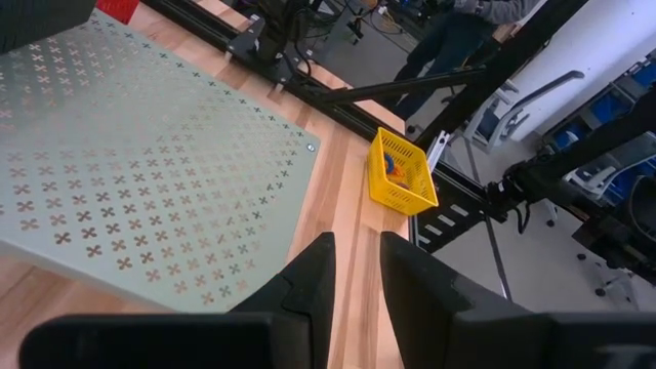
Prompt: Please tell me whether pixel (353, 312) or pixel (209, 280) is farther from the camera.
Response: pixel (353, 312)

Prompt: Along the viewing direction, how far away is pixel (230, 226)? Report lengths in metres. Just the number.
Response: 0.228

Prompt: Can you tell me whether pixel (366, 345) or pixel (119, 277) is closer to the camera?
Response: pixel (119, 277)

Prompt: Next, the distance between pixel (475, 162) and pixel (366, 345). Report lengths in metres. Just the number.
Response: 3.227

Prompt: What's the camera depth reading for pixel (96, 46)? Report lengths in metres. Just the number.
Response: 0.267

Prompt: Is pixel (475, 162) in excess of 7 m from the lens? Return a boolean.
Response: False

